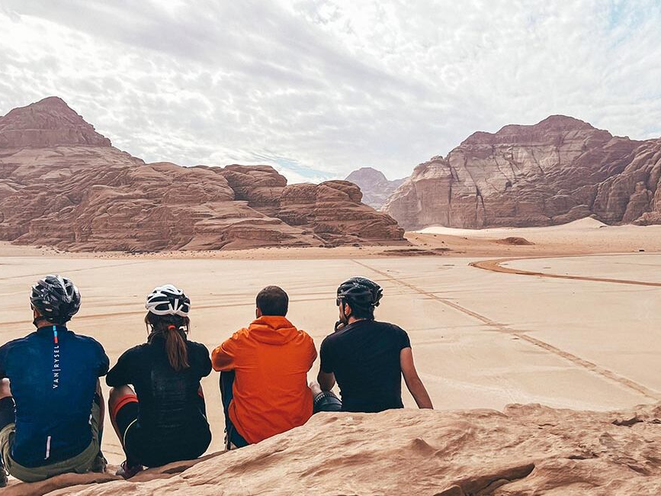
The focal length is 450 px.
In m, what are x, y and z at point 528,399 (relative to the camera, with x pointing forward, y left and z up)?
(4.29, -1.92, -1.46)

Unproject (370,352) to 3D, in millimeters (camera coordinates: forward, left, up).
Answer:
(2917, -266, -678)

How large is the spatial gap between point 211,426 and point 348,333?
1808mm

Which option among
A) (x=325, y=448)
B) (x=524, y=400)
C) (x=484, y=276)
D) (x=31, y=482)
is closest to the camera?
(x=325, y=448)

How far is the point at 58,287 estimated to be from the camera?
2.64 metres

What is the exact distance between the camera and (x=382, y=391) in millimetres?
2915

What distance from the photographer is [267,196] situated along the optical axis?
6013cm

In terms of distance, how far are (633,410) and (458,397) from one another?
1.89m

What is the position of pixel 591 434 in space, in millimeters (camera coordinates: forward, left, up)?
(2057, -1217, -869)

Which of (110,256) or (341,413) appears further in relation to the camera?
(110,256)

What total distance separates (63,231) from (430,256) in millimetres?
49850

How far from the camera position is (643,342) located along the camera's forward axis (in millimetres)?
6256

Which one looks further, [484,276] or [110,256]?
[110,256]

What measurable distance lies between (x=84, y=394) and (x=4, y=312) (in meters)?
9.05

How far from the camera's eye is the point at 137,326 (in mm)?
7836

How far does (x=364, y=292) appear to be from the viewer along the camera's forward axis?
3.03 meters

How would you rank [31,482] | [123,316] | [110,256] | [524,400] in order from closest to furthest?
1. [31,482]
2. [524,400]
3. [123,316]
4. [110,256]

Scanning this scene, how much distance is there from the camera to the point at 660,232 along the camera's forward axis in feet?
225

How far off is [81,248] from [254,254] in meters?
26.6

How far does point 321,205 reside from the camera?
2168 inches

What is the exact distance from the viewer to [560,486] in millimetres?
1627

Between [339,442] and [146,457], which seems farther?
[146,457]

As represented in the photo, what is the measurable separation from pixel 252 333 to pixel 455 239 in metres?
58.0
